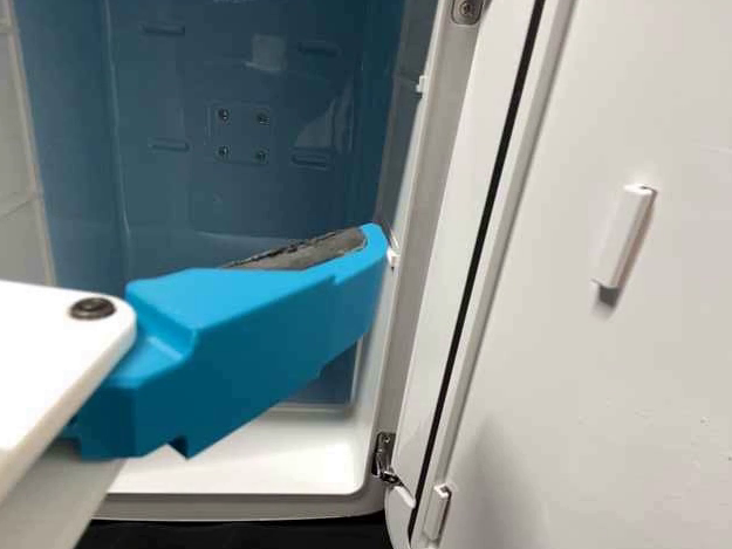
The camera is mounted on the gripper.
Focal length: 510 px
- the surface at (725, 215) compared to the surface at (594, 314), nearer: the surface at (725, 215)
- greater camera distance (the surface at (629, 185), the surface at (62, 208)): the surface at (62, 208)
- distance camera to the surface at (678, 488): 164 millimetres
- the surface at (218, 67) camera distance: 400 millimetres
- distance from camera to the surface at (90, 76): 369 millimetres
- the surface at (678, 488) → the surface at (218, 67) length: 393 millimetres
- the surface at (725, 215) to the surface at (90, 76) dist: 393 millimetres
